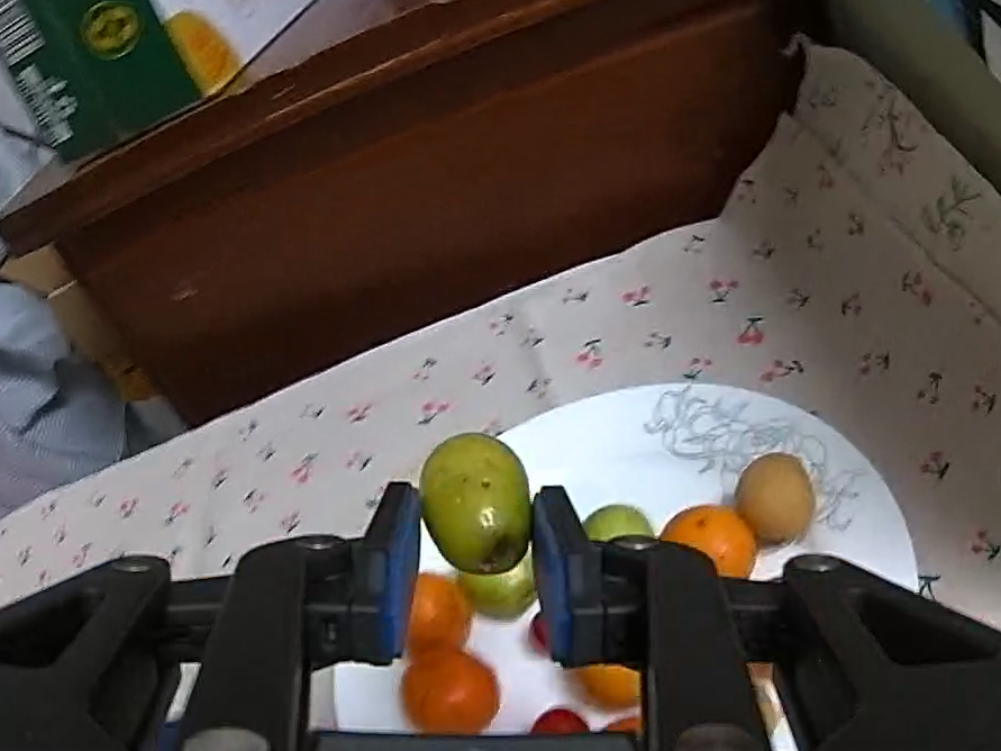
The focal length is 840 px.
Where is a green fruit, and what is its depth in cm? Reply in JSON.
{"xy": [472, 482], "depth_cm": 14.5}
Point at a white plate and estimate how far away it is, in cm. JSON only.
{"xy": [665, 446], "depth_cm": 32.0}
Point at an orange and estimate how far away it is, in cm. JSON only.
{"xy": [447, 690], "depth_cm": 24.8}
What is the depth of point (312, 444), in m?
0.422
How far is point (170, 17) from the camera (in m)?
0.382
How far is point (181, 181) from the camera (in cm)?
44.3
